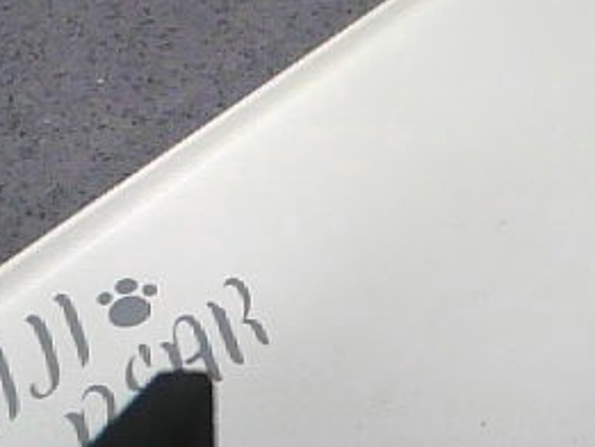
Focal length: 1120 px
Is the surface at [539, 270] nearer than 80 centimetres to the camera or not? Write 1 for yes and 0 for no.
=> 1
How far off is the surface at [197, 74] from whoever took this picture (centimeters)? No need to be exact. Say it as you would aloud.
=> forty-nine centimetres
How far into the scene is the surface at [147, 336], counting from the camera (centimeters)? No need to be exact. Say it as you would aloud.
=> forty-three centimetres
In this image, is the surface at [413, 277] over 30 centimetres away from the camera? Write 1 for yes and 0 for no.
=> 1
